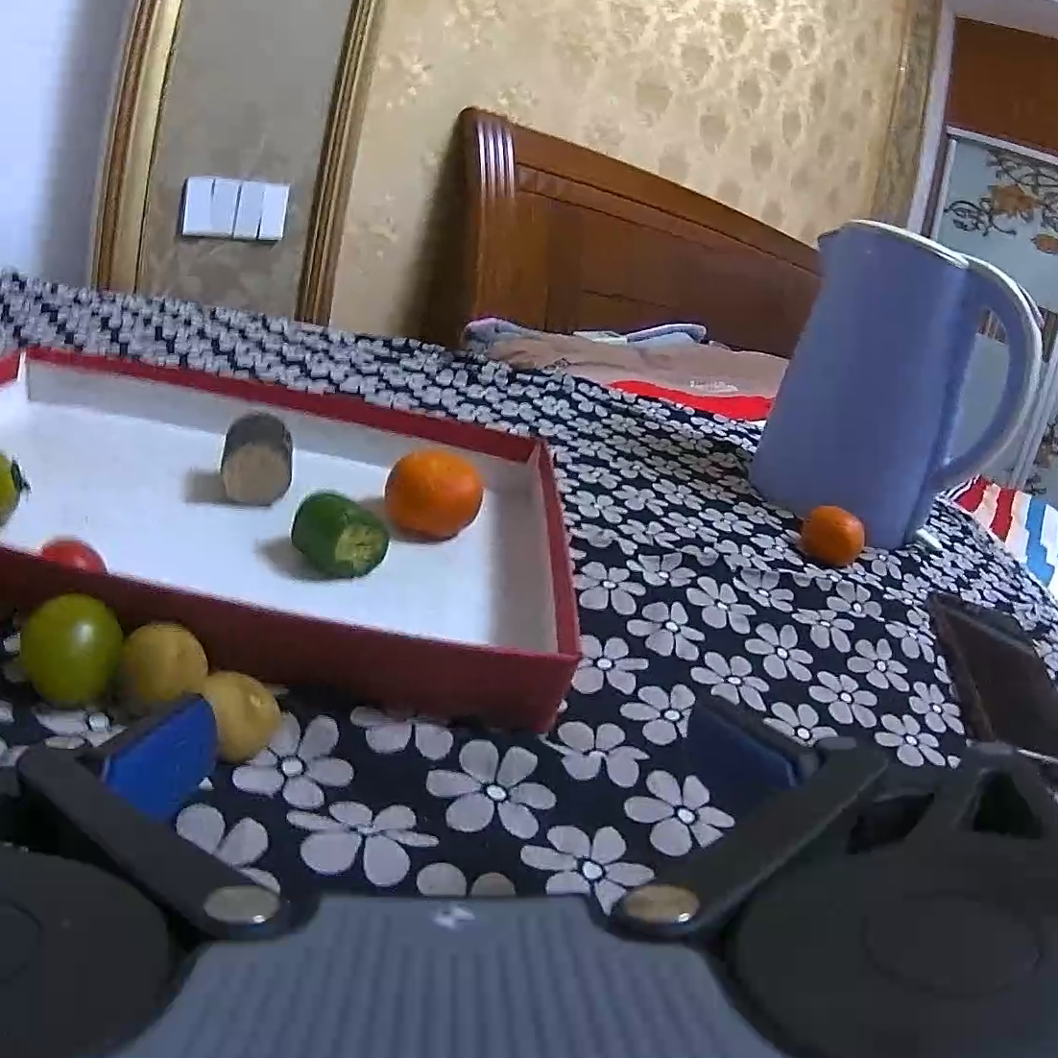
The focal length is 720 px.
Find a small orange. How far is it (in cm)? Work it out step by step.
Location: (433, 495)
Edges: (387, 482), (481, 503)
Size in the image = sqrt((481 - 387)^2 + (503 - 482)^2) = 96 px
Actual size ≈ 4.4 cm
Distance from the camera = focal length * actual size / size in the image = 720 * 4.4 / 96 = 33.0 cm
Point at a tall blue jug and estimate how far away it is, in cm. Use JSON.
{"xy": [865, 413], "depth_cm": 45.1}
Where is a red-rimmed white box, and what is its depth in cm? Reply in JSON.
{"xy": [444, 595], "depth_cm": 29.3}
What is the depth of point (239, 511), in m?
0.319
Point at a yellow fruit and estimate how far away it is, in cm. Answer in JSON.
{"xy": [161, 661], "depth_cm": 19.6}
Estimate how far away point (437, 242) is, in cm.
131.8
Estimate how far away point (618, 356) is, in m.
1.292
